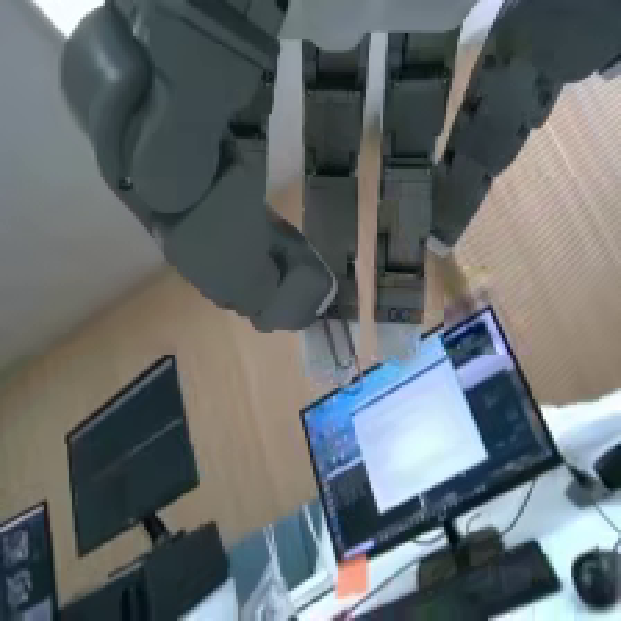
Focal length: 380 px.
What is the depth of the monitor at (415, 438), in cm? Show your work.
True size ≈ 53.5 cm
Endpoints: (318, 483), (528, 387)
Apparent size = √((528 − 318)² + (483 − 387)²) = 231 px
Distance from the camera = focal length × true size / apparent size = 380 × 53.5 / 231 = 88.0 cm
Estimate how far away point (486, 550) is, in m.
0.821
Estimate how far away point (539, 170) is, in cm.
251.7
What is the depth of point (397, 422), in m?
0.952
